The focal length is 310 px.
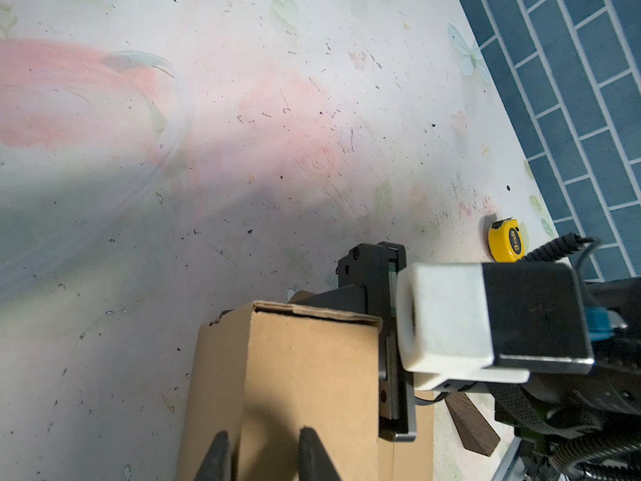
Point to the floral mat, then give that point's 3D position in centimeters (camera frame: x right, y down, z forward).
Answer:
(73, 249), at (-17.0, 0.5, 18.5)

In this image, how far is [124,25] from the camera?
0.242m

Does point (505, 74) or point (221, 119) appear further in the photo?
point (505, 74)

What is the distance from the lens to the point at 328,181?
1.113 ft

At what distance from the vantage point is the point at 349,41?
41.0cm

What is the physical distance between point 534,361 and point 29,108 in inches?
11.80

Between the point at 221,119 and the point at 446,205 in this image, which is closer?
the point at 221,119

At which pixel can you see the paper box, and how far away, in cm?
(311, 383), 10.5 cm

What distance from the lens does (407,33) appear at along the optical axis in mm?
491

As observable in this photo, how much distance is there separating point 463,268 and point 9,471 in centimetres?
25.4

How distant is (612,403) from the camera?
0.139 m

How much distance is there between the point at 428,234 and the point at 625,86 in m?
0.419

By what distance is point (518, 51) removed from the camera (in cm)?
65.0

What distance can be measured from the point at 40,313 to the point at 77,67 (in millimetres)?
172

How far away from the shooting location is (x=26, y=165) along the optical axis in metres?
0.180

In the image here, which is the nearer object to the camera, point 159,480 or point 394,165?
point 159,480

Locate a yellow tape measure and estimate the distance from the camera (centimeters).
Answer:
[508,241], 47.5 centimeters

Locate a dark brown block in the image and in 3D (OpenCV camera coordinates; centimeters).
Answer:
(472, 424), at (16.5, 19.4, 37.1)

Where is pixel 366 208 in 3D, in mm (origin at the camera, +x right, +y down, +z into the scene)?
(46, -31, 363)

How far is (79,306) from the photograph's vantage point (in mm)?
180

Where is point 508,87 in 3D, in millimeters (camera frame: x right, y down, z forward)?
(337, -262, 678)
